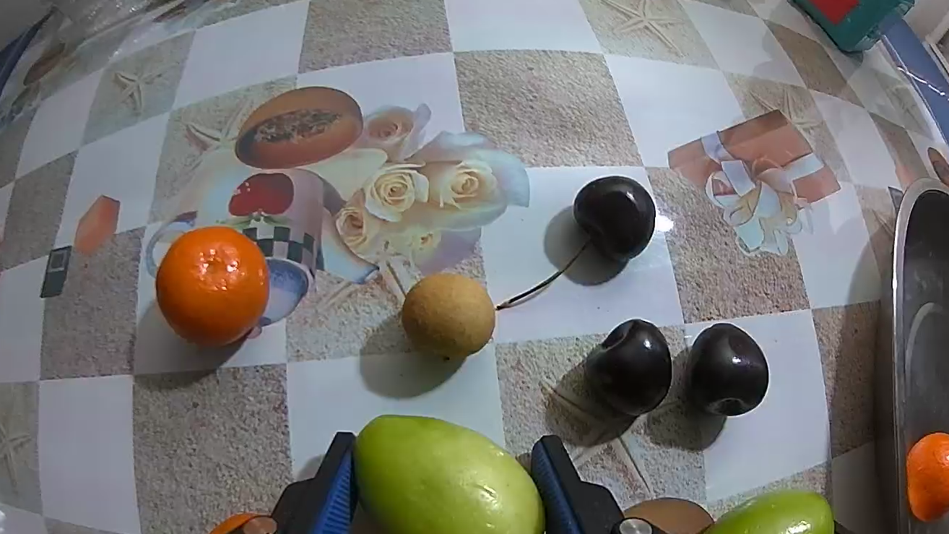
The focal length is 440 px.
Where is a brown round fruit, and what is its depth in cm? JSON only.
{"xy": [447, 316], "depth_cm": 11.6}
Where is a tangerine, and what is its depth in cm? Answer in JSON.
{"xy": [211, 285], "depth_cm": 11.3}
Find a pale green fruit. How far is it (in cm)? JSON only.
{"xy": [449, 502], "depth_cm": 9.3}
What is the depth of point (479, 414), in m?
0.13
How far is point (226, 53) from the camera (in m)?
0.17
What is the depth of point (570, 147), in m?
0.15
